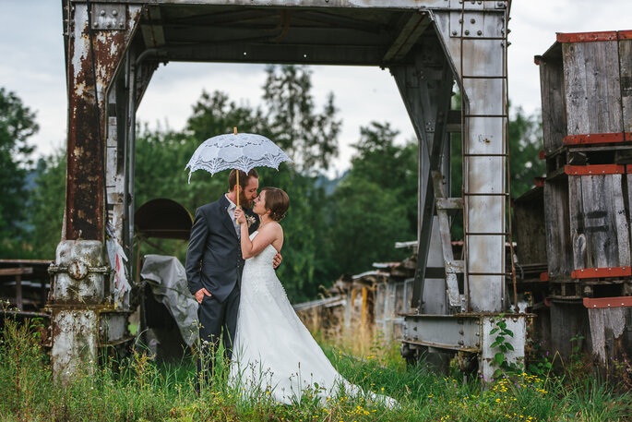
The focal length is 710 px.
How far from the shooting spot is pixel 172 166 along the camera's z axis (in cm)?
4381

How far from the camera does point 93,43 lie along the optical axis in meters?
7.50

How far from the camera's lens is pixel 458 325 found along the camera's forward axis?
7.79 metres

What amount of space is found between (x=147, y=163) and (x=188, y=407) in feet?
129

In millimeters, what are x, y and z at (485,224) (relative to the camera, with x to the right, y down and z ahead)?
(1831, 149, 7664)

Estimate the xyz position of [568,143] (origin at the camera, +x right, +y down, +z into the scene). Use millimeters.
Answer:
(2945, -785, 8281)

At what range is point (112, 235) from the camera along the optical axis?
7707 mm

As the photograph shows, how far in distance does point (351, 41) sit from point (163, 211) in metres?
4.27

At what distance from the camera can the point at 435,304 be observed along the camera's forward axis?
10.2 m

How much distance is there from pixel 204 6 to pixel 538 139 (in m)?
54.0

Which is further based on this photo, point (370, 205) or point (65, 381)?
point (370, 205)

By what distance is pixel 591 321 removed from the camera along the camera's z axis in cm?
775

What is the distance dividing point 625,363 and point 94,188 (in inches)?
230

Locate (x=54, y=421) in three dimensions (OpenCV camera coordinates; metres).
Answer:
(-2.08, 1.68, 5.66)

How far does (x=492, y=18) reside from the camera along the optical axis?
786cm

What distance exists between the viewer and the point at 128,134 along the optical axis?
10086 millimetres

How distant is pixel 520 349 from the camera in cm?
720

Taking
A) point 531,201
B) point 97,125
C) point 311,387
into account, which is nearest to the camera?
point 311,387

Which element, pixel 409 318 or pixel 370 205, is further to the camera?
pixel 370 205

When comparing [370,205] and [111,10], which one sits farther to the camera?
[370,205]

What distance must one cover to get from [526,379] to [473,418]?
143 centimetres

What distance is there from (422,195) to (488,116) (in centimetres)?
289

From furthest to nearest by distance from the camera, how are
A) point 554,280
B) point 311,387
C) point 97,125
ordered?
point 554,280 > point 97,125 > point 311,387
